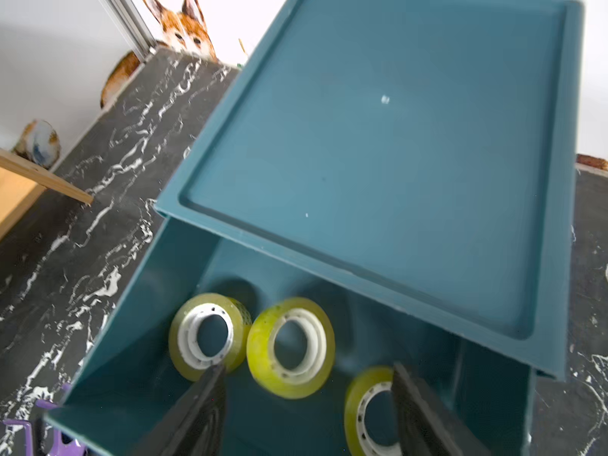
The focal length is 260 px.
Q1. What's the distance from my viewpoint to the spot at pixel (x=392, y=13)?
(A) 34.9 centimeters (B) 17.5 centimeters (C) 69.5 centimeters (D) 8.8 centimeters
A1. (B) 17.5 centimeters

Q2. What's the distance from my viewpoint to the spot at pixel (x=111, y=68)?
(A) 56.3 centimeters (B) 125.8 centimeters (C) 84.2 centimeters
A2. (A) 56.3 centimeters

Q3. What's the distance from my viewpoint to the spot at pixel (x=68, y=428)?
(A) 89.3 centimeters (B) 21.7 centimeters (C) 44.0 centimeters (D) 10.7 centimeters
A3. (D) 10.7 centimeters

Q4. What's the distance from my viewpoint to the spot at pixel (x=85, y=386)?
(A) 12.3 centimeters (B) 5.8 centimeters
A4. (A) 12.3 centimeters

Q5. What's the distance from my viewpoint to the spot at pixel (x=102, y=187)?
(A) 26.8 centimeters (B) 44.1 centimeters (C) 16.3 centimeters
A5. (B) 44.1 centimeters

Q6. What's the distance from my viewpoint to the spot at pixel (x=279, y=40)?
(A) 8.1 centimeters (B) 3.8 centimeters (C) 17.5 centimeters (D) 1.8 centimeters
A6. (C) 17.5 centimeters

